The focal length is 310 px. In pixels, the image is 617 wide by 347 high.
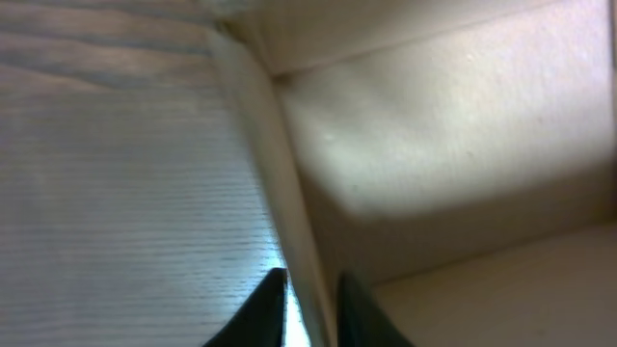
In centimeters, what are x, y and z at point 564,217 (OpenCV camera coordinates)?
(15.3, 2.6, 18.6)

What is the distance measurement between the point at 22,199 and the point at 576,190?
31.2 centimetres

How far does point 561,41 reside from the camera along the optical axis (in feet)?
0.545

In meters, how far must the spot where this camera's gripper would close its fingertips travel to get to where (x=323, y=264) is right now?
0.090

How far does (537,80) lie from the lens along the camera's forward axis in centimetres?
17.0

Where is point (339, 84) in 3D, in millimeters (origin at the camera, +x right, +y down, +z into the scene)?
(15, -46, 162)

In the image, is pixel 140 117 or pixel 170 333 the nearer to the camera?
pixel 140 117

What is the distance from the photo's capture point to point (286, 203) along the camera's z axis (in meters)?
0.173

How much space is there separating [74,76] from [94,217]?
7.4cm

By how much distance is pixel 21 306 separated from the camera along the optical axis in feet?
0.579

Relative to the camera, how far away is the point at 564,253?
182 mm

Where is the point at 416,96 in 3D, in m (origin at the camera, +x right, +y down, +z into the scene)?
(0.057, -0.041, 0.166)

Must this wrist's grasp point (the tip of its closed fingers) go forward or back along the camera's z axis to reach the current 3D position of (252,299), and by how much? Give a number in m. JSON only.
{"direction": "back", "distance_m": 0.023}

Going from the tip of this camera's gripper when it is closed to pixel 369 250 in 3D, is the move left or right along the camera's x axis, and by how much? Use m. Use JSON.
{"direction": "right", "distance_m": 0.036}

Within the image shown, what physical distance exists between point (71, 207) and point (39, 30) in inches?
3.51

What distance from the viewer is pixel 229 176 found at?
17.0 cm

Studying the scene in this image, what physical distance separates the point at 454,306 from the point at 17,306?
0.246 metres

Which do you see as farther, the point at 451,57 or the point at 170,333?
the point at 170,333

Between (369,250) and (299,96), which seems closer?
(299,96)

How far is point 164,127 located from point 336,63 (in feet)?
0.313

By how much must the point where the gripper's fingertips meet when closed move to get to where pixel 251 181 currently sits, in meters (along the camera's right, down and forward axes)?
(-0.031, -0.029, 0.076)

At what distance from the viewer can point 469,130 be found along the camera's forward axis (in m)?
0.173

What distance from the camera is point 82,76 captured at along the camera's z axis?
15.4cm

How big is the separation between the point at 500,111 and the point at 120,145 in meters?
0.206

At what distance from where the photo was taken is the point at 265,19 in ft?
0.503
